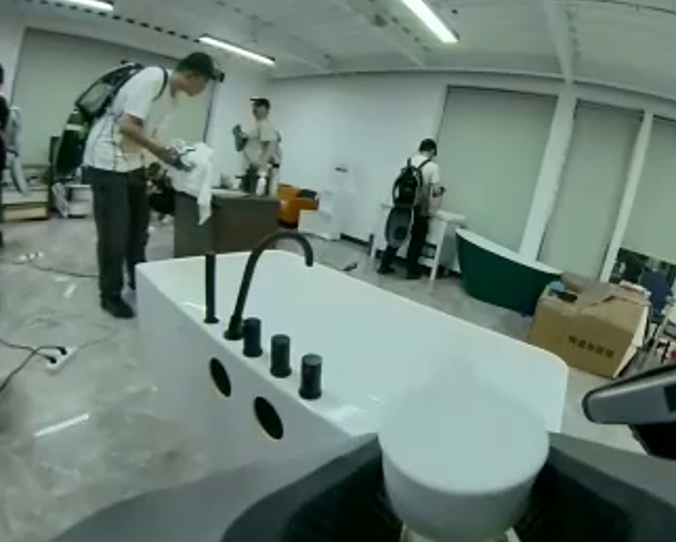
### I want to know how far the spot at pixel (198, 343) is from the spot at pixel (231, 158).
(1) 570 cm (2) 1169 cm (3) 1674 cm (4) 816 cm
(1) 570 cm

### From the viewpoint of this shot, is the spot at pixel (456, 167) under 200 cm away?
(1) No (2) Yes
(1) No

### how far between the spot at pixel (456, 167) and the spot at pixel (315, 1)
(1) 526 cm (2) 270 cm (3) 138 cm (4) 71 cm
(2) 270 cm

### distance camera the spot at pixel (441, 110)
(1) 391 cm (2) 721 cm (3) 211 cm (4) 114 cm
(1) 391 cm

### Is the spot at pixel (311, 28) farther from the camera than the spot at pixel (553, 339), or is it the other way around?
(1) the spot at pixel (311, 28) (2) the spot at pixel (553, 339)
(1) the spot at pixel (311, 28)

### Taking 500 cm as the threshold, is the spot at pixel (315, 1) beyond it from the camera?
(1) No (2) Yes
(1) No

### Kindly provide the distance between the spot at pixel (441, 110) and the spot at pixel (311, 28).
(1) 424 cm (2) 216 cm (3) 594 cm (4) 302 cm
(2) 216 cm

